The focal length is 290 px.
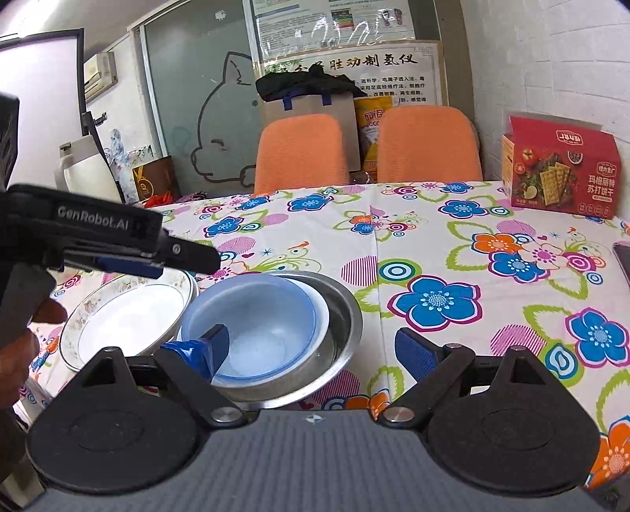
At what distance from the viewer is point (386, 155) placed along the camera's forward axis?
0.936 meters

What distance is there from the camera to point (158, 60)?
1355mm

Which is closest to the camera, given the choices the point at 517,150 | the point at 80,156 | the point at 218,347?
the point at 218,347

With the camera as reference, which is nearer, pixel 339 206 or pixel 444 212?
pixel 444 212

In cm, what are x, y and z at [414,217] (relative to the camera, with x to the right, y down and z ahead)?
(15.0, -6.1, 42.8)

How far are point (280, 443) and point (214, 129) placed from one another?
1.799 metres

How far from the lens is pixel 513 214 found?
15.32 inches

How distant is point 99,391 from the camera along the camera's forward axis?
0.168ft

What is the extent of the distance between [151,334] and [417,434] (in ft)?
0.909

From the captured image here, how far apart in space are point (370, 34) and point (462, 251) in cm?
130.0

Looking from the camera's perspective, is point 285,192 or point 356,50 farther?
point 356,50

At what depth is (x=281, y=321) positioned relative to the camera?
0.715 ft

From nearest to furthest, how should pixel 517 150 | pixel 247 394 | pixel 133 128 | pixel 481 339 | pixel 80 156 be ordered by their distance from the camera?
pixel 247 394 < pixel 481 339 < pixel 517 150 < pixel 80 156 < pixel 133 128

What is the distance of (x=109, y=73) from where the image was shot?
1.388m

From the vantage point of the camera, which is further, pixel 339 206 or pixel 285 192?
pixel 285 192

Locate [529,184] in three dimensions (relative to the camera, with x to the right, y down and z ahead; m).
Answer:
(0.350, -0.120, 0.379)

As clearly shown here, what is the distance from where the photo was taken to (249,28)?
1.164 meters

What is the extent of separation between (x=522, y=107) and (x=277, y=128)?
2.817ft

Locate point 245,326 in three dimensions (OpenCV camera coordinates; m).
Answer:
(-0.055, 0.054, 0.223)

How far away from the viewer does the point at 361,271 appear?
0.325m

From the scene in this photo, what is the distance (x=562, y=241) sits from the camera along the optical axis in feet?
0.982

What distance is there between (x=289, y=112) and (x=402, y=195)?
0.915 metres

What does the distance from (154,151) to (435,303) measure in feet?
6.666
